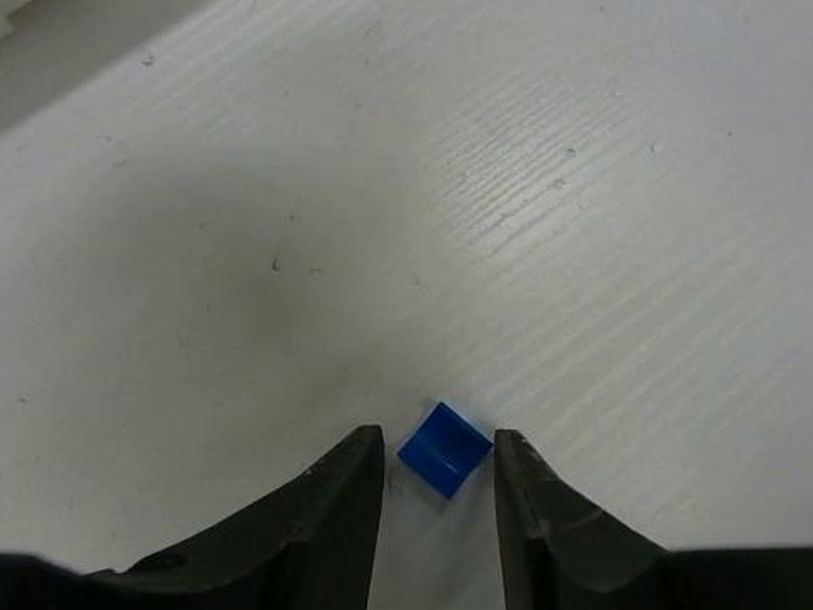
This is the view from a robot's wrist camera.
Does a 3 cm opening suffice to grasp the tiny blue brick across its width? Answer yes or no. yes
Between the tiny blue brick at x=444, y=450 and the white platform at x=645, y=213, how far is it? 7.8 cm
